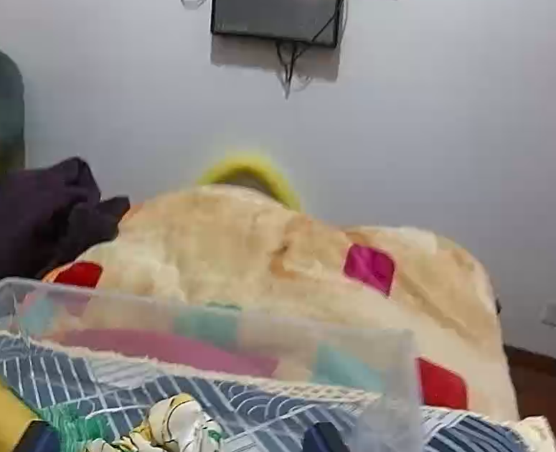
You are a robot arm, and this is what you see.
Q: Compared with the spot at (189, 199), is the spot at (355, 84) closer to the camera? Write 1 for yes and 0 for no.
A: 0
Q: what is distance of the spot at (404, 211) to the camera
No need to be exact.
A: Approx. 1.5 m.
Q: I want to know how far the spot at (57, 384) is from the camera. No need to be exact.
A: Approx. 0.3 m.
